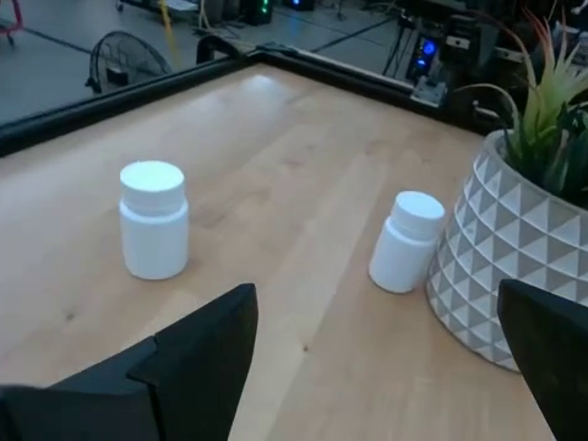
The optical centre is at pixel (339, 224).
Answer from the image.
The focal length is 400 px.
(1) Determine the 3D coordinates of the bottle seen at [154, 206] in the camera frame, defined as x right, y down, z forward, and express them in cm.
Solution: (-10.8, -1.1, 23.2)
